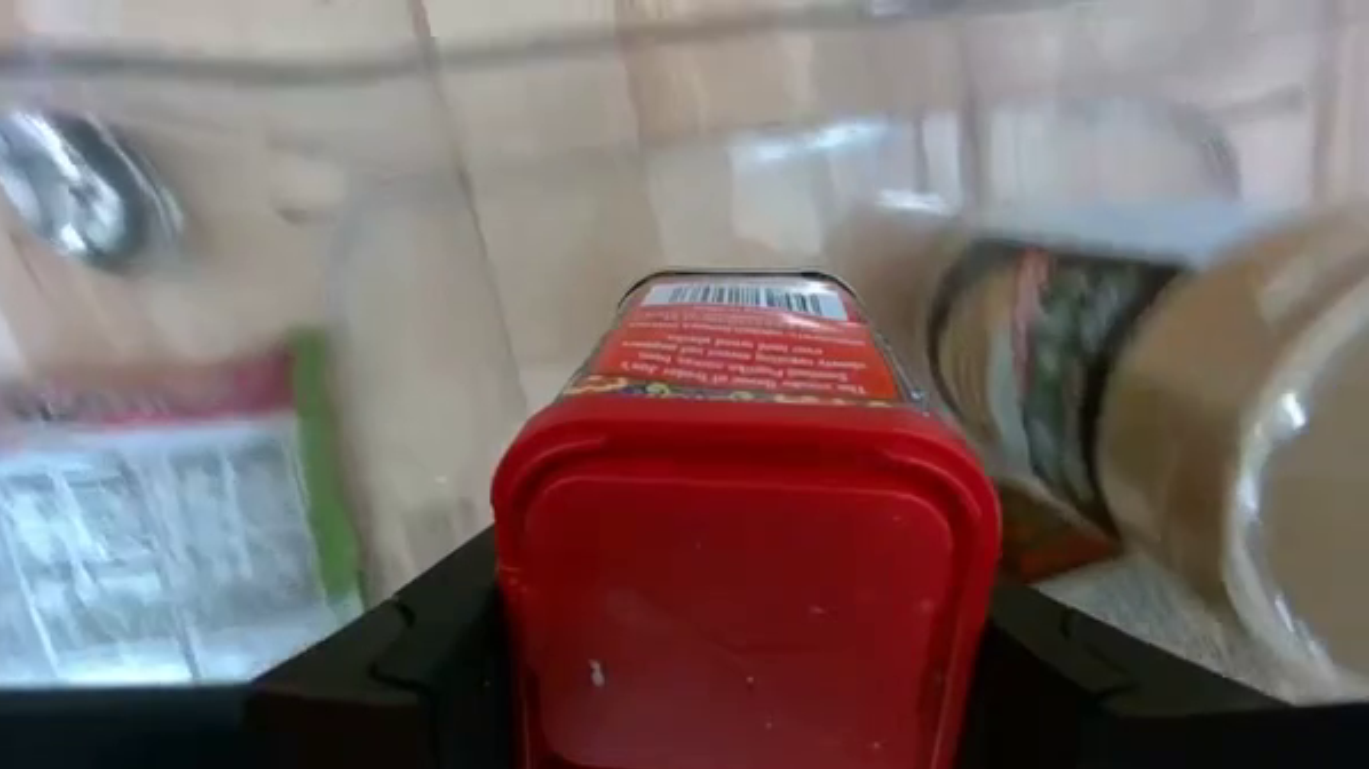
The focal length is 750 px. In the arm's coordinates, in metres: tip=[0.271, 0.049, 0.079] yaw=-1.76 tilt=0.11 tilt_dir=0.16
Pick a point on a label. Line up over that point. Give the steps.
Label: pixel (1095, 365)
Spot straight below the gripper: (709, 542)
Gap right in the image ≈ 0.056 m
Gap up in the image ≈ 0.025 m
Image right, in the arm's axes = (cos(yaw), sin(yaw)) = (cos(-1.76), sin(-1.76)) = (-0.188, -0.982)
Image up, in the arm's axes = (-sin(yaw), cos(yaw)) = (0.982, -0.188)
Move = gap right * image right + gap up * image up = 0.056 * (-0.188, -0.982) + 0.025 * (0.982, -0.188) = (0.014, -0.060) m
Goal = tip + move = (0.271, 0.049) + (0.014, -0.060) = (0.285, -0.011) m
Distance to move = sqrt(0.014^2 + (-0.060)^2) = 0.062 m
Lined up already (within 0.02 m)? 0.062 >= 0.02, so no
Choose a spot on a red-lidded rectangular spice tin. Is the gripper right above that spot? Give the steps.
Red-lidded rectangular spice tin: pixel (749, 495)
Spot straight below the gripper: (709, 542)
Gap right in the image ≈ 0.001 m
Gap up in the image ≈ 0.022 m
Image right, in the arm's axes = (cos(yaw), sin(yaw)) = (cos(-1.76), sin(-1.76)) = (-0.188, -0.982)
Image up, in the arm's axes = (-sin(yaw), cos(yaw)) = (0.982, -0.188)
Move = gap right * image right + gap up * image up = 0.001 * (-0.188, -0.982) + 0.022 * (0.982, -0.188) = (0.021, -0.005) m
Goal = tip + move = (0.271, 0.049) + (0.021, -0.005) = (0.292, 0.044) m
Distance to move = sqrt(0.021^2 + (-0.005)^2) = 0.022 m
Lined up (within 0.02 m)? 0.022 >= 0.02, so no
